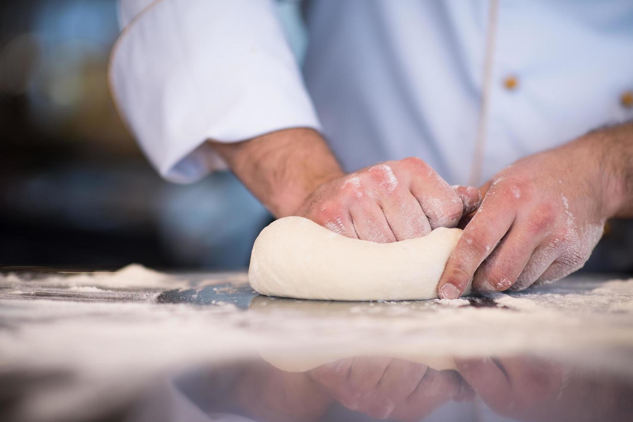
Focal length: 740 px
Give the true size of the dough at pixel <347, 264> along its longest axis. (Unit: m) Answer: 0.140 m
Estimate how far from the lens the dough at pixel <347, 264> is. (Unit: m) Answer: 0.467 m
